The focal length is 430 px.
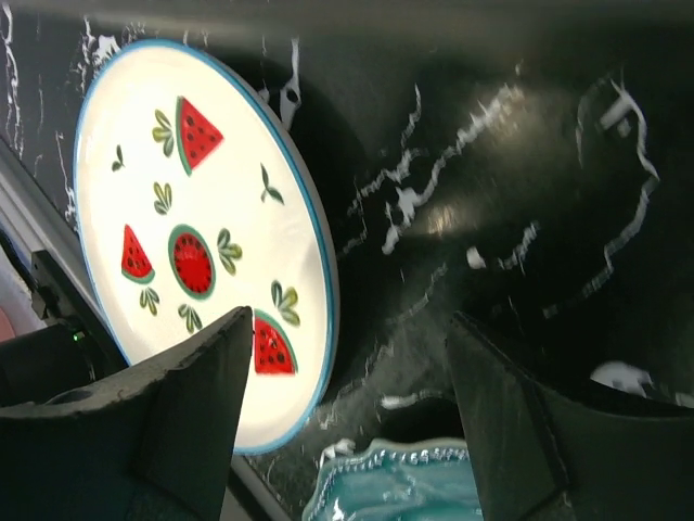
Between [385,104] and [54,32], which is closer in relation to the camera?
[385,104]

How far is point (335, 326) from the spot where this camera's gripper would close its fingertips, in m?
0.014

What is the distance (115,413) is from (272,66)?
0.150 metres

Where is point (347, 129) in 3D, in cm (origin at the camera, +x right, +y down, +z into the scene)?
(-0.1, -5.1, 16.0)

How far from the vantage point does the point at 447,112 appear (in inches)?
5.37

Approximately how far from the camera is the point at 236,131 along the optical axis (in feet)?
0.589

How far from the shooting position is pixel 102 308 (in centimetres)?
28.8

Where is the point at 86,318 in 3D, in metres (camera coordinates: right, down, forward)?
(-0.213, 0.043, 0.337)

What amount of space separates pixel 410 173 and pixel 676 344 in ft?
0.307

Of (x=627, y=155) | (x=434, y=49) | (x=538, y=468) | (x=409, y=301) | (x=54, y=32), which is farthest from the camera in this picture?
(x=54, y=32)

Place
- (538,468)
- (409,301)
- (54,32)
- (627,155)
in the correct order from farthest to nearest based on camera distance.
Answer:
(54,32), (409,301), (627,155), (538,468)

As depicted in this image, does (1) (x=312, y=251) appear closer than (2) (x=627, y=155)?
No

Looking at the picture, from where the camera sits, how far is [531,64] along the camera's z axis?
0.390ft

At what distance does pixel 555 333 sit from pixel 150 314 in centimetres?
23.6

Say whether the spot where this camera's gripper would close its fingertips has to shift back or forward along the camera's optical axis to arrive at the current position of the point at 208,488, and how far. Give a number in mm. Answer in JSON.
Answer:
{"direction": "back", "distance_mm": 44}

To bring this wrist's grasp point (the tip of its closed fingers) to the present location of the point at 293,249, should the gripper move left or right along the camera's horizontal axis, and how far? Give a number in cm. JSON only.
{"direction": "left", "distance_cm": 2.3}

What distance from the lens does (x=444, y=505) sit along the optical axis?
168 mm

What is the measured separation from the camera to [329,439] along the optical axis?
210 mm

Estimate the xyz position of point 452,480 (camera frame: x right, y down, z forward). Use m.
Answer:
(0.039, 0.082, 0.162)

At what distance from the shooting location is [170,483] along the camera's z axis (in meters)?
0.084

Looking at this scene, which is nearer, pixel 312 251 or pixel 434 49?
pixel 434 49

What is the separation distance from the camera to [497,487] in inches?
3.88

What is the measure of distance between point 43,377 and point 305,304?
245 mm

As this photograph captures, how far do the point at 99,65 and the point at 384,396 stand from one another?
25.0 cm

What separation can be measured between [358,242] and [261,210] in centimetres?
4.7

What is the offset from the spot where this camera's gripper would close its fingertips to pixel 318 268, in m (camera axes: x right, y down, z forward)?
(-0.011, -0.018, 0.016)

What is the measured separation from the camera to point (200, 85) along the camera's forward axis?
18.0cm
